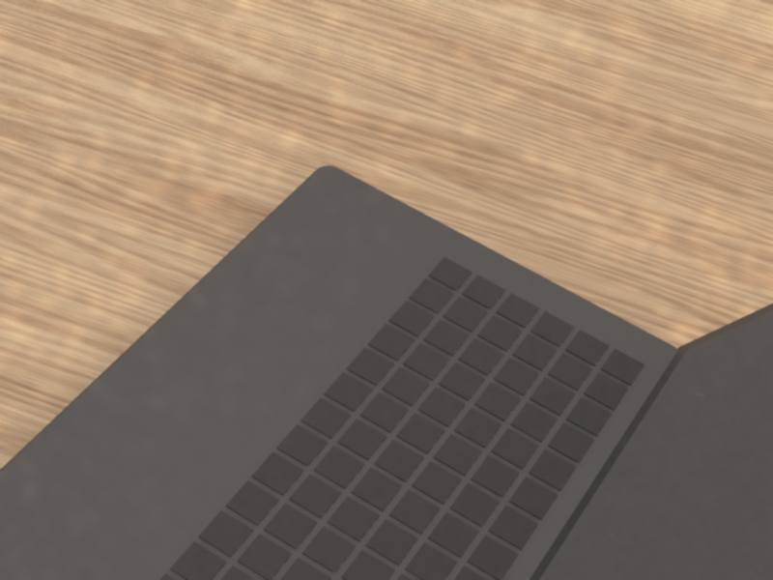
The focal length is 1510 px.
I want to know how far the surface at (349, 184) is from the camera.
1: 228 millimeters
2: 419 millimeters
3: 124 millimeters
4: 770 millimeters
4
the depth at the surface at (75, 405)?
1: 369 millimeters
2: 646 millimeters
2
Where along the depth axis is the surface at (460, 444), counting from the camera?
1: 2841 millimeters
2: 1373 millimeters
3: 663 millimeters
3
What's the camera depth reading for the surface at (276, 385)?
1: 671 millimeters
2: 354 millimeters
1
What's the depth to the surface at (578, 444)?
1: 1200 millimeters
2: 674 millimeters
2
